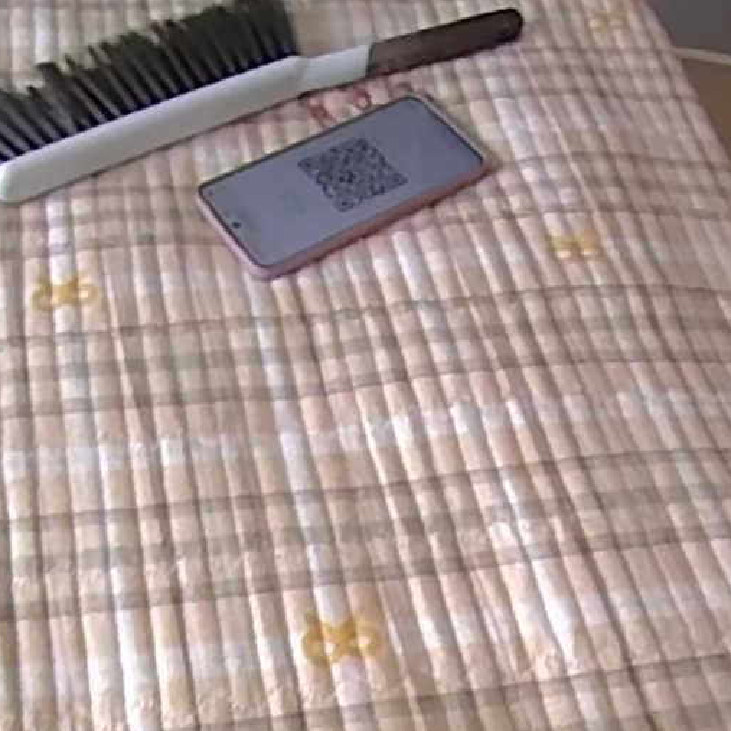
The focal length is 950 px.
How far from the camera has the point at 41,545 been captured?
42.8 centimetres

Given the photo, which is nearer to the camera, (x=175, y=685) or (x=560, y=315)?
(x=175, y=685)

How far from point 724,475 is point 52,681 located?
335mm

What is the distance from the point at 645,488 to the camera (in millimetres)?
470

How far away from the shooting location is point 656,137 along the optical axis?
2.009ft

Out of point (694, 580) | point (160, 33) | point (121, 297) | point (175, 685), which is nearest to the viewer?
point (175, 685)

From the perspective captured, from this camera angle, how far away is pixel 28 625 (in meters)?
0.41

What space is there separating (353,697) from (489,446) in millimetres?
139

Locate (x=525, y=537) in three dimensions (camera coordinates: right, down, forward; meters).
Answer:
(0.075, 0.081, 0.450)

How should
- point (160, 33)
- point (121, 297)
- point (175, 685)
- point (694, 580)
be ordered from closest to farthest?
point (175, 685)
point (694, 580)
point (121, 297)
point (160, 33)

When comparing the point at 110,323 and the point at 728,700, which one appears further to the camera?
the point at 110,323

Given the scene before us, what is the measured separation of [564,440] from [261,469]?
0.496 feet

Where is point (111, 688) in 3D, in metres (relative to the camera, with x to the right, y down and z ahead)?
(-0.110, 0.140, 0.401)

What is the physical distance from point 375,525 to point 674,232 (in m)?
0.26

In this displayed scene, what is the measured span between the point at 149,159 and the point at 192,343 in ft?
0.46

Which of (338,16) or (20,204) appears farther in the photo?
(338,16)

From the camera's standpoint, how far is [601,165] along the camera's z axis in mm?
583

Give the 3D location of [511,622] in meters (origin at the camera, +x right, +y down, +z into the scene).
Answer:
(0.066, 0.116, 0.433)

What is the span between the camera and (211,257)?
0.53 metres

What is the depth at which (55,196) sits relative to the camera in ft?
1.77

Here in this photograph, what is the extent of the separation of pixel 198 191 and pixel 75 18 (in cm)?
17.0

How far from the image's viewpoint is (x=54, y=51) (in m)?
0.59

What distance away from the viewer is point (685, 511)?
0.47 metres
